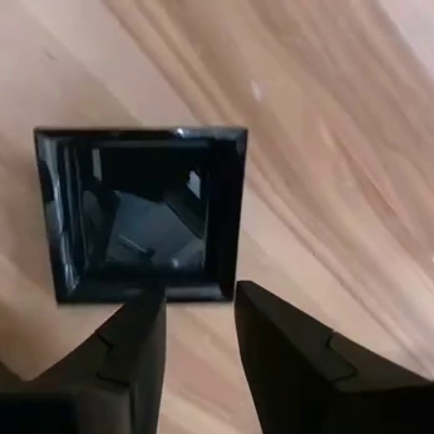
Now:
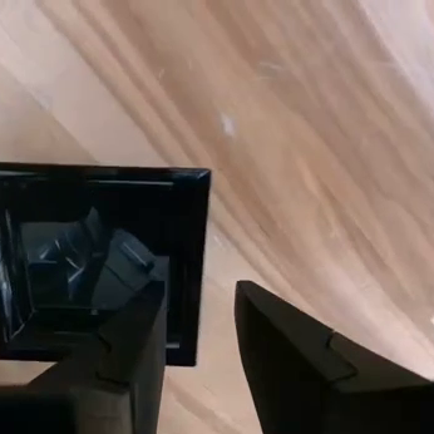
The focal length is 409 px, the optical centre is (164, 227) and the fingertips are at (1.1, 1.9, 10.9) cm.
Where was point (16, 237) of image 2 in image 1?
[76, 195]
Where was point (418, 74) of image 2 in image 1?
[417, 41]
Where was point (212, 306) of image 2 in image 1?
[247, 258]
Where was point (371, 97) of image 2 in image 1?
[378, 62]
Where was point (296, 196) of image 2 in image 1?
[315, 150]
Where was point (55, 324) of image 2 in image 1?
[110, 277]
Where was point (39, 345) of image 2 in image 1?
[97, 295]
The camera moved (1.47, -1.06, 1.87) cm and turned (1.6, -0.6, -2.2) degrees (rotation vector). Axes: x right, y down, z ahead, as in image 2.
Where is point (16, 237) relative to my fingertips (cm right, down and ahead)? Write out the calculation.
In image 1: (76, 195)
Lens distortion: small
Without the rotation = (76, 195) rotated by (-1.6, 0.6, 2.2) degrees = (82, 203)
Shift in x = 82 - 16 = 66 px
Pixels from centre = 82 - 164 = -82 px
Depth = (focal length * move right - pixels from centre * move ahead) / shift = (409 * 1.47 - (-82) * 1.87) / 66 = (601.23 - (-153.34)) / 66 = 754.57 / 66 = 11.4 cm
Right of the camera = (x - centre x) * depth / focal length = (16 - 164) * 11.4 / 409 = -4.1 cm
Down from the camera = (y - centre y) * depth / focal length = (237 - 227) * 11.4 / 409 = 0.3 cm
Offset = (right, down, depth) - fingertips = (-4.1, 0.3, 11.4) - (1.1, 1.9, 10.9) = (-5.2, -1.6, 0.5) cm
Between the fingers? no
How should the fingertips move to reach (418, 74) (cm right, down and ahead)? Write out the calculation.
In image 1: (417, 41)
Lens distortion: small, but the shift is too small to rely on once the turn is undone
Depth by eye ≈ 10.5 cm
Right of the camera = (x - centre x) * depth / focal length = (418 - 164) * 10.5 / 409 = 6.5 cm
Down from the camera = (y - centre y) * depth / focal length = (74 - 227) * 10.5 / 409 = -3.9 cm
Offset = (right, down, depth) - fingertips = (6.5, -3.9, 10.5) - (1.1, 1.9, 10.9) = (5.4, -5.8, -0.4) cm
Between the fingers? no
